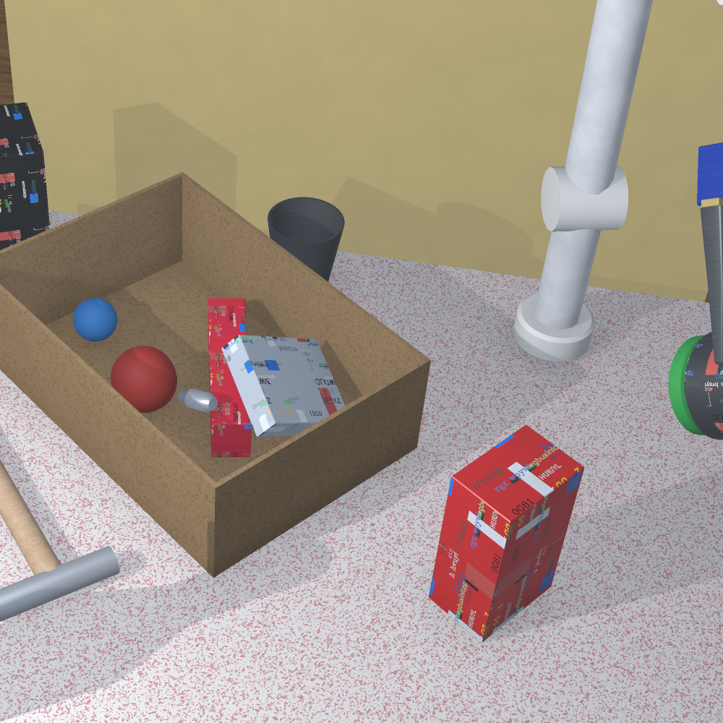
| the box at column 503, row 531 z-depth | 1.12 meters |
| the cup at column 308, row 228 depth value | 1.56 meters |
| the point at column 138, row 280 range from camera | 1.54 meters |
| distance from the cup at column 308, row 228 to the point at column 189, row 237 | 0.13 meters |
| distance from camera to the point at column 450, row 515 | 1.17 meters |
| farther target (the point at column 90, row 167, the point at column 189, row 237) | The point at column 90, row 167 |
